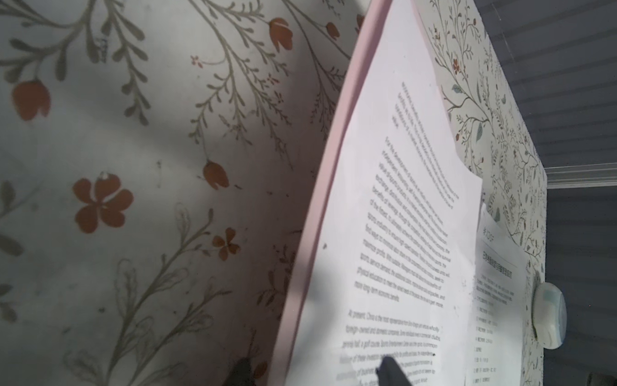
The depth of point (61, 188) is 9.0 centimeters.
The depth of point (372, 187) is 14.8 centimeters.
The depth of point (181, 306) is 11.2 centimeters.
